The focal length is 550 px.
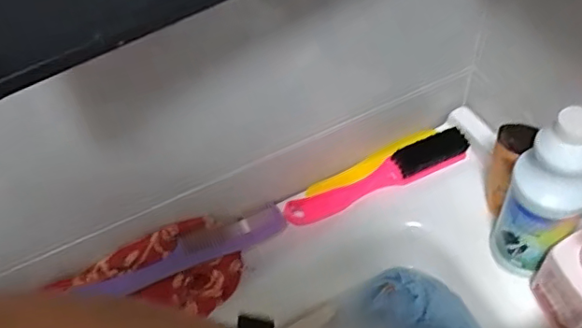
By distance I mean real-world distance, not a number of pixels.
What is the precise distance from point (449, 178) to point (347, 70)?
0.621 ft

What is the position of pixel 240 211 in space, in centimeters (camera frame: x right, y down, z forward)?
(-5.5, 5.1, 59.9)

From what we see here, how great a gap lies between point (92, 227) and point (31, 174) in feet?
0.292

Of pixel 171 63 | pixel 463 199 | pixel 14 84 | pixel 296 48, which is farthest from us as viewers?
pixel 463 199

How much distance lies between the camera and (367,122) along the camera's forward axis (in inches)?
23.72

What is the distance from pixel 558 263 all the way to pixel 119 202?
39.4 centimetres

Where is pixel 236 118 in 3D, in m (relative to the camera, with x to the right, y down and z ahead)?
(-0.050, -0.043, 0.509)

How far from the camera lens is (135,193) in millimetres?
516

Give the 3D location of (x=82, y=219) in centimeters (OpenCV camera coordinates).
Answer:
(-19.0, 5.0, 50.9)

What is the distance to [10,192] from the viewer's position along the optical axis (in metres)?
0.456

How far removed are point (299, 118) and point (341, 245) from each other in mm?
148

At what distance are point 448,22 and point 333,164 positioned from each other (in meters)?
0.194

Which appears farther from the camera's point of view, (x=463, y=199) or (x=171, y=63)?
(x=463, y=199)

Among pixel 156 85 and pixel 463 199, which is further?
pixel 463 199

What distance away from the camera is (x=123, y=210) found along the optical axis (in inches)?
20.57

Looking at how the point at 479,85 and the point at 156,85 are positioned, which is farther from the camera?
the point at 479,85

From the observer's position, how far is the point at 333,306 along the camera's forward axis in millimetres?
593

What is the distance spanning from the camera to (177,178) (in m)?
0.525

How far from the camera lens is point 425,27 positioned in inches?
21.27

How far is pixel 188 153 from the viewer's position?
0.511 m

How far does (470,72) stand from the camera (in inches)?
23.81

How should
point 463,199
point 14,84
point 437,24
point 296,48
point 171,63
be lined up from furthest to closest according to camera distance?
point 463,199 → point 437,24 → point 296,48 → point 171,63 → point 14,84

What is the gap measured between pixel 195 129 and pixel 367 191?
22.1cm
